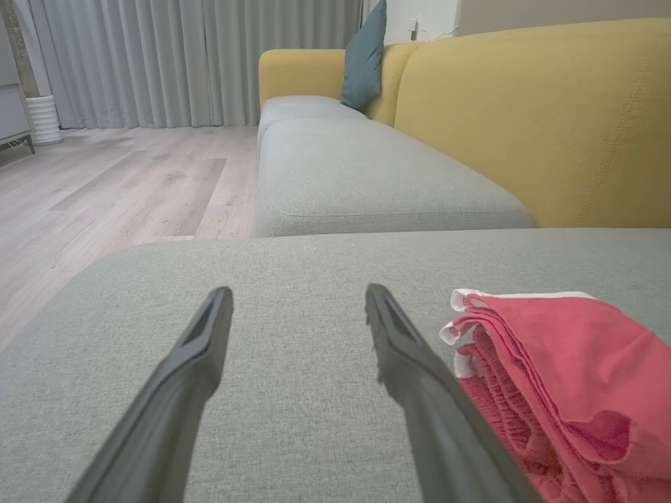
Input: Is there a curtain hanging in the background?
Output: Yes, a grey curtain hangs at the back of the room.
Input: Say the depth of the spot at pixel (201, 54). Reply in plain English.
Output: The depth is 318.9 centimeters.
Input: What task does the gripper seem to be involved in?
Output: Handling or folding fabric items
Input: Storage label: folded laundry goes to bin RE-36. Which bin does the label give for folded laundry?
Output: Bin RE-36
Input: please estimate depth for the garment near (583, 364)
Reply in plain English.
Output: Maybe 21.3 centimeters.
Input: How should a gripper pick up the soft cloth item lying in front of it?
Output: Pinch the layers together gently and lift slowly so the folds stay in place.
